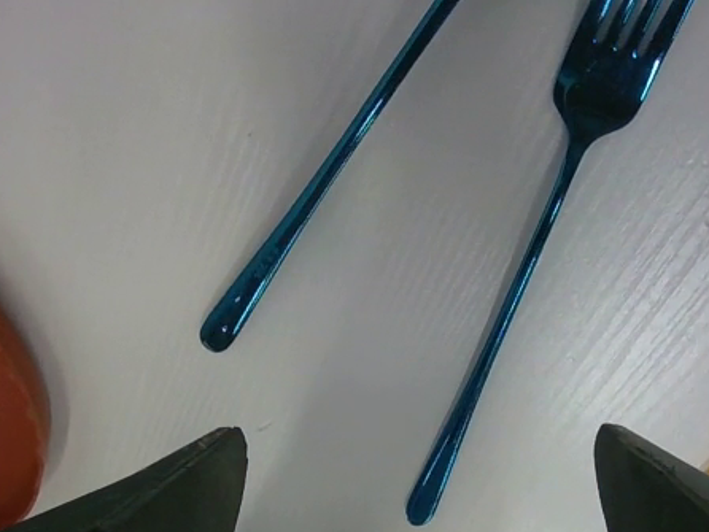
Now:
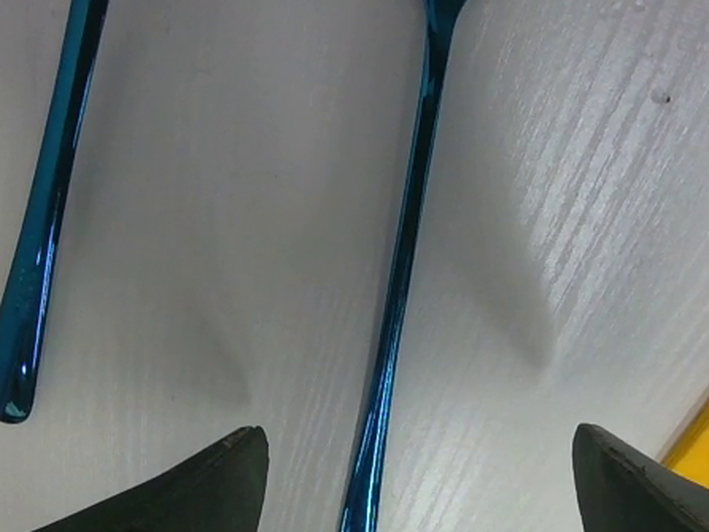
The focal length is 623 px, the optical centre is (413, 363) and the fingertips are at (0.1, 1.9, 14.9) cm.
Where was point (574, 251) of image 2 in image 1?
[634, 317]
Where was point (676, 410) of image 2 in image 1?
[696, 457]
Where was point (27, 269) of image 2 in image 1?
[274, 244]
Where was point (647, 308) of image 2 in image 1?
[682, 370]
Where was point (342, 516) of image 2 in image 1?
[416, 488]
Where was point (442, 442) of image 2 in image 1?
[507, 444]
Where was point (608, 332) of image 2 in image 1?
[647, 382]
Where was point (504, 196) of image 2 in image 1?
[591, 268]
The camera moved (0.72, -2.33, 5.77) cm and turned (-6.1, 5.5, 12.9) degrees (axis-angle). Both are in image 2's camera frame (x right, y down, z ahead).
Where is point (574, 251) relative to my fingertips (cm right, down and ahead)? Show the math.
Match in image 1: (634, 317)
Lens distortion: small
Without the rotation = (634, 317) rotated by (6.1, -5.5, -12.9) degrees = (549, 211)
Parallax in y = 211 − 251 = -40 px
Pixels from centre = 211 − 363 = -152 px
Depth = (focal length × move down − pixels from centre × move ahead) ÷ parallax = (623 × (-2.33) − (-152) × 5.77) ÷ (-40) = (-1451.59 − (-877.04)) ÷ (-40) = -574.55 ÷ (-40) = 14.4 cm
Right of the camera = (x − centre x) × depth ÷ focal length = (574 − 413) × 14.4 ÷ 623 = 3.7 cm
Down from the camera = (y − centre y) × depth ÷ focal length = (251 − 363) × 14.4 ÷ 623 = -2.6 cm
Offset = (right, down, depth) − fingertips = (3.7, -2.6, 14.4) − (0.1, 1.9, 14.9) = (3.6, -4.5, -0.5) cm
Between the fingers? no
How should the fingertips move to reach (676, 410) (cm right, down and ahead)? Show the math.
Match in image 1: (696, 457)
Lens distortion: small
Without the rotation = (696, 457) rotated by (6.1, -5.5, -12.9) degrees = (632, 332)
Parallax in y = 332 − 410 = -78 px
Pixels from centre = 332 − 363 = -31 px
Depth = (focal length × move down − pixels from centre × move ahead) ÷ parallax = (623 × (-2.33) − (-31) × 5.77) ÷ (-78) = (-1451.59 − (-178.87)) ÷ (-78) = -1272.72 ÷ (-78) = 16.3 cm
Right of the camera = (x − centre x) × depth ÷ focal length = (676 − 413) × 16.3 ÷ 623 = 6.9 cm
Down from the camera = (y − centre y) × depth ÷ focal length = (410 − 363) × 16.3 ÷ 623 = 1.2 cm
Offset = (right, down, depth) − fingertips = (6.9, 1.2, 16.3) − (0.1, 1.9, 14.9) = (6.8, -0.7, 1.4) cm
Between the fingers? no
